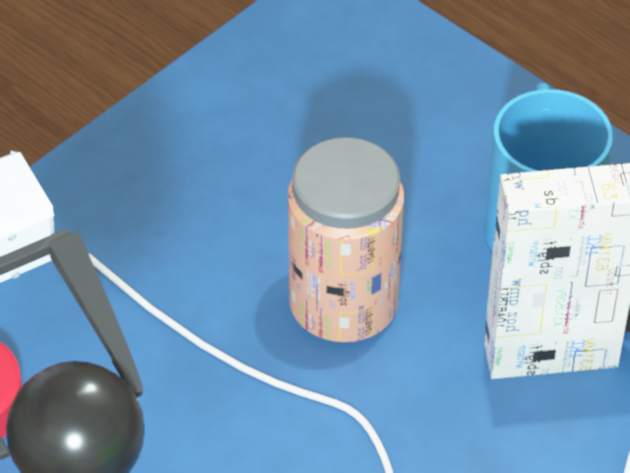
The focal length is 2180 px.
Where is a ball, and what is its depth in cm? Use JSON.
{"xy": [75, 422], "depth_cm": 102.2}
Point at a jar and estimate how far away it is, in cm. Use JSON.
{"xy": [345, 239], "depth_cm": 146.8}
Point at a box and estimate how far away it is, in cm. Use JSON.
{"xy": [559, 271], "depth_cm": 145.6}
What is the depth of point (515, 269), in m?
1.448
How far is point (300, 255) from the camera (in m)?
1.505
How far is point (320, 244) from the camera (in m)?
1.479
